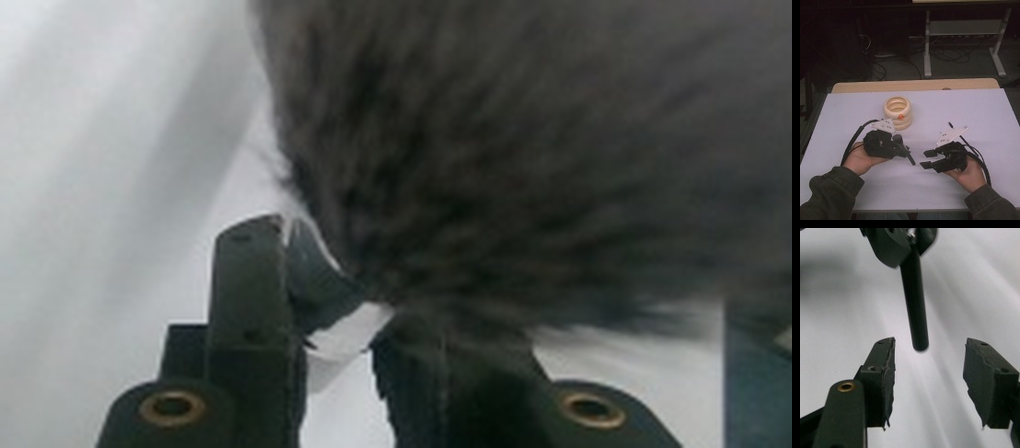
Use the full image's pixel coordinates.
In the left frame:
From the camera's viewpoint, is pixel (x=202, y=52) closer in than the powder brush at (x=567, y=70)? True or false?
false
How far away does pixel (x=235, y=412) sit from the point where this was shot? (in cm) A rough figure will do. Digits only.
7
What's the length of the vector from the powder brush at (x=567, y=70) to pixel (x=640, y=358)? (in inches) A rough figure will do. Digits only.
8
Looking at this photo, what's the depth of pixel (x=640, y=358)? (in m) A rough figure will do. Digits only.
0.25
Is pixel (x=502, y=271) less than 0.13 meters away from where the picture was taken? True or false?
true
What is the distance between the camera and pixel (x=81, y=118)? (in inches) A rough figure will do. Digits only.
9
